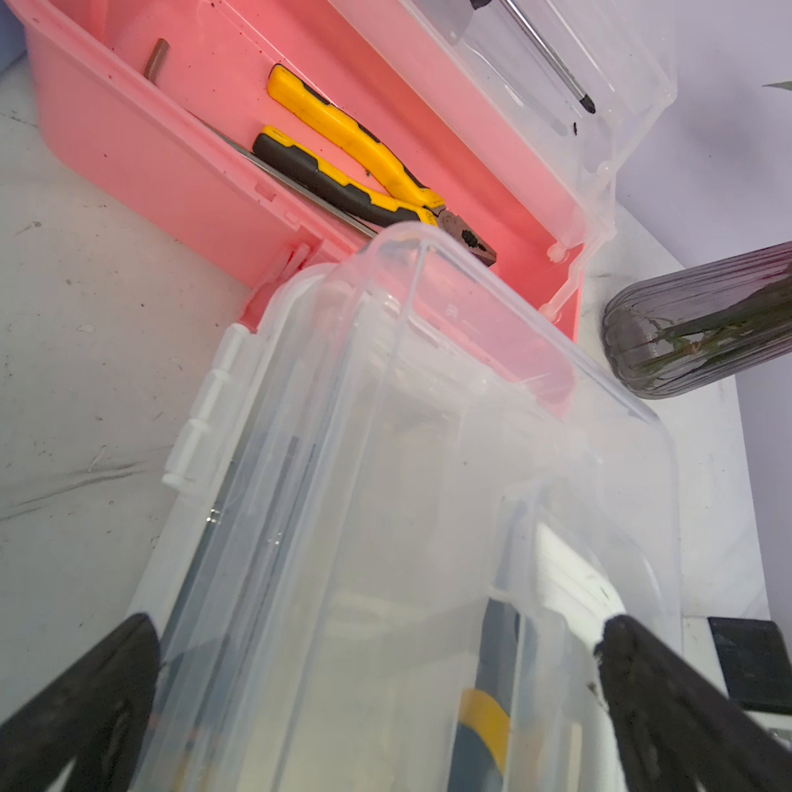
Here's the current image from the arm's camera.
Input: is the gripper right of the pink toolbox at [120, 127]
Reply YES or NO.
Output: YES.
Input: How far forward until the jaws are level with the pink toolbox (centimeters)? A rough figure will do.
Output: 11 centimetres.
Input: Gripper vs the pink toolbox in the camera picture: move up or move down to point straight at it?
Output: Up.
